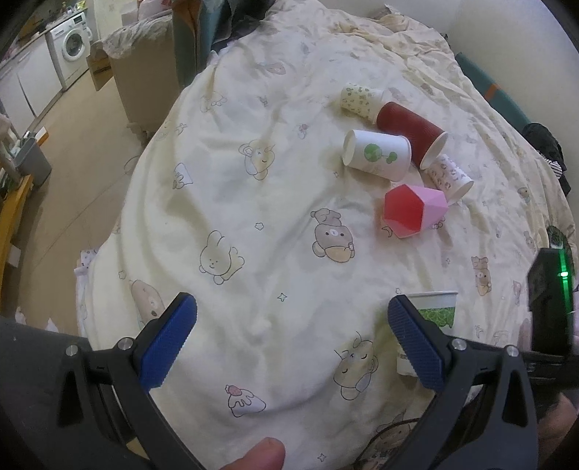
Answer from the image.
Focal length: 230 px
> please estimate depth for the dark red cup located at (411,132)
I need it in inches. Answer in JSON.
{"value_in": 11.9}
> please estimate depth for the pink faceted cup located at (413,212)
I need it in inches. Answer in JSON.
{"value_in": 9.4}
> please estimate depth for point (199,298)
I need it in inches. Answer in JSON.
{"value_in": 6.6}
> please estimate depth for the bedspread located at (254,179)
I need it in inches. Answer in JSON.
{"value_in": 10.2}
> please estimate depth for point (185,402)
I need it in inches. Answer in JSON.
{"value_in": 4.5}
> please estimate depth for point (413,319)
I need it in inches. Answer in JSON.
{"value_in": 3.2}
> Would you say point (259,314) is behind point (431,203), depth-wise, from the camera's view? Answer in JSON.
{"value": false}
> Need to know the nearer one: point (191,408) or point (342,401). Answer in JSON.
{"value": "point (191,408)"}
